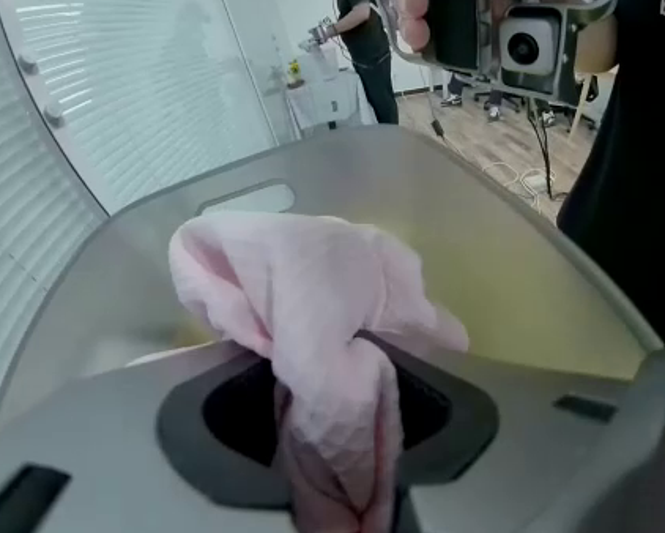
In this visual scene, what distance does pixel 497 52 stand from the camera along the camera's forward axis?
8.7 centimetres

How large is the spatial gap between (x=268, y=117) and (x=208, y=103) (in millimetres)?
642

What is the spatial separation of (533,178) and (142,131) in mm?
2043

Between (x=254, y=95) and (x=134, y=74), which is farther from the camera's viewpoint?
(x=254, y=95)

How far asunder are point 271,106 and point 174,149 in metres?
1.027

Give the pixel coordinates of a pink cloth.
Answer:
(292, 276)

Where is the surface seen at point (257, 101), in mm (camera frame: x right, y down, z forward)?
(-389, -840, 1003)

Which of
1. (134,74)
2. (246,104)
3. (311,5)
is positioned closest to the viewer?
(134,74)

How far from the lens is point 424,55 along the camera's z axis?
97 millimetres

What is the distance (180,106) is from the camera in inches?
18.29

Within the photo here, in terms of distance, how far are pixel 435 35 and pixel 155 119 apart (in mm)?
585

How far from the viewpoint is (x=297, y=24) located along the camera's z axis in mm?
1892

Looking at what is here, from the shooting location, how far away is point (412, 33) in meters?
0.075

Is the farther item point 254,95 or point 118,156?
point 254,95

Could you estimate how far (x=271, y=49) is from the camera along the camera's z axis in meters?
1.316

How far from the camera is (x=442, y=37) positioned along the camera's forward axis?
8.4 centimetres

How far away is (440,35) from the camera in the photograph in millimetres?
83

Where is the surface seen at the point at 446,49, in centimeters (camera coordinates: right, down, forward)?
(6.6, -11.7, 9.1)
